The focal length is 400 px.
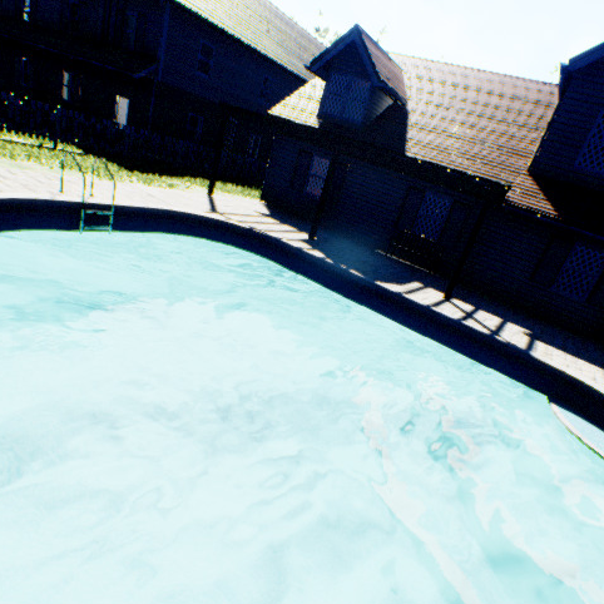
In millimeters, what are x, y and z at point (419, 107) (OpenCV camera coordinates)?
(4684, -7674, 15936)

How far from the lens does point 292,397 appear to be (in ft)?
29.5

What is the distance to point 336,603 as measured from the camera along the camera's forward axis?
4.91 m

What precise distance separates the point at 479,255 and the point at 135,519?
12284 millimetres

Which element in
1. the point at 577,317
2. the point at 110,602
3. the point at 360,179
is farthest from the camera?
the point at 360,179

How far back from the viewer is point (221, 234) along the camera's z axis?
39.9 feet

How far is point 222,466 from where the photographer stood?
259 inches

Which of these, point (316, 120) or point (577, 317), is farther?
point (316, 120)

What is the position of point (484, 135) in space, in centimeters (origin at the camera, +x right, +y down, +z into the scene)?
(656, -591, 1417)

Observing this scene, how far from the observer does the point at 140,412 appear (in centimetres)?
731

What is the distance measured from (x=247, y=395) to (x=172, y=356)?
2.02 m

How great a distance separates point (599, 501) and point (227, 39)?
25785 mm

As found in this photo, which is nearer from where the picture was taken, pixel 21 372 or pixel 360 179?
pixel 21 372

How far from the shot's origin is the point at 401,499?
258 inches

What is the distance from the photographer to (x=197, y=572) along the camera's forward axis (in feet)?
16.1

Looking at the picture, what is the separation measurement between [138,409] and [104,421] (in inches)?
24.1

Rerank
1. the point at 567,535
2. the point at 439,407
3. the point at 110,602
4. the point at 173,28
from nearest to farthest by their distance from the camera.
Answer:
1. the point at 110,602
2. the point at 567,535
3. the point at 439,407
4. the point at 173,28

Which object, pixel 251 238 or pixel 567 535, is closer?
pixel 567 535

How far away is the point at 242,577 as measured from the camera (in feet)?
16.3

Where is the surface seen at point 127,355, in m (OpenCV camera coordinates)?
(-3.71, 1.17, 8.87)

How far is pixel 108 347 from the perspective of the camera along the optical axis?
895 centimetres

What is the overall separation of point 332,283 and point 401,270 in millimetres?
3297

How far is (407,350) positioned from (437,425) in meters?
2.28
